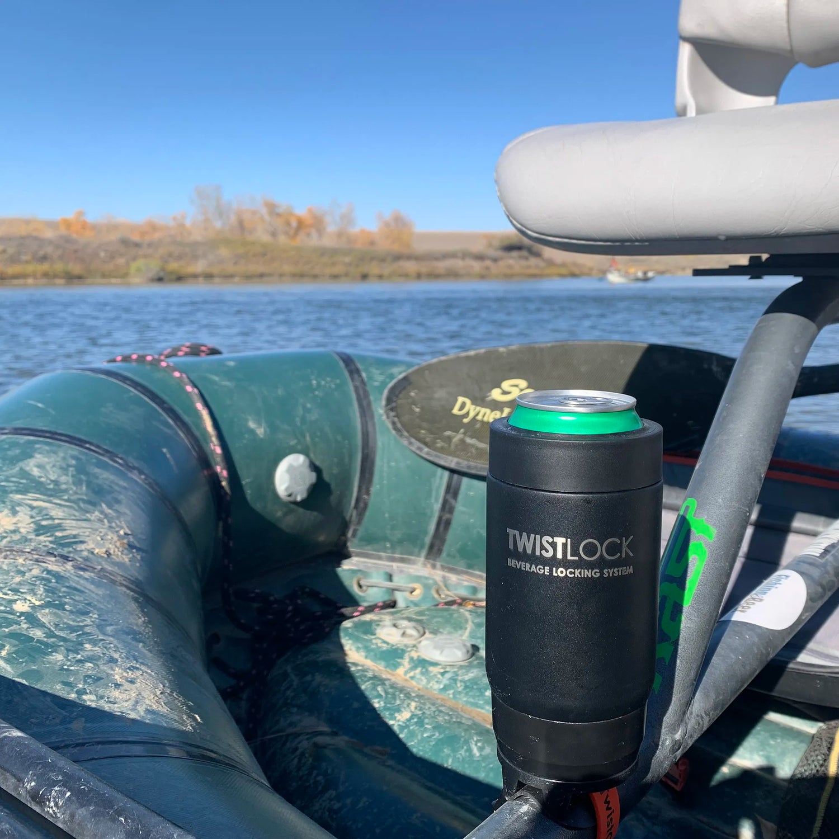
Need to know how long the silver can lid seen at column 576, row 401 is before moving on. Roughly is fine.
6cm.
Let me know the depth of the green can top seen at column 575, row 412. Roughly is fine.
53cm.
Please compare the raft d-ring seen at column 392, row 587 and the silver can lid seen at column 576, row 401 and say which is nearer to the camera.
The silver can lid is in front.
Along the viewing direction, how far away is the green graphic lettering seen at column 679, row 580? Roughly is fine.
About 67cm from the camera.
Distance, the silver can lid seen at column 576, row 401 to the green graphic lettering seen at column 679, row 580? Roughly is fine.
Estimated: 17cm.
